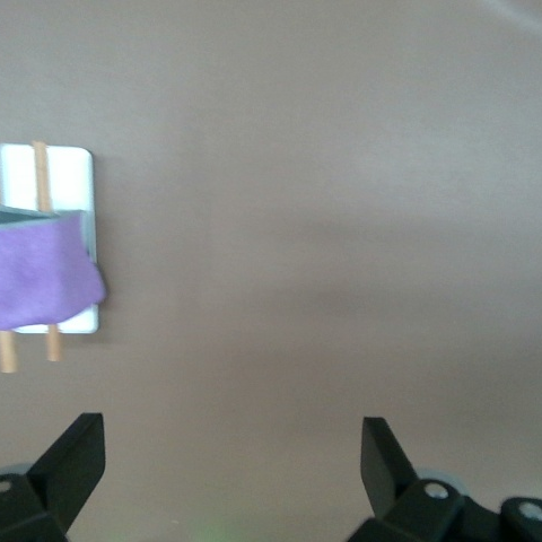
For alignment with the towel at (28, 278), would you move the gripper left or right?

left

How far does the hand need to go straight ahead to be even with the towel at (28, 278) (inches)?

11.4

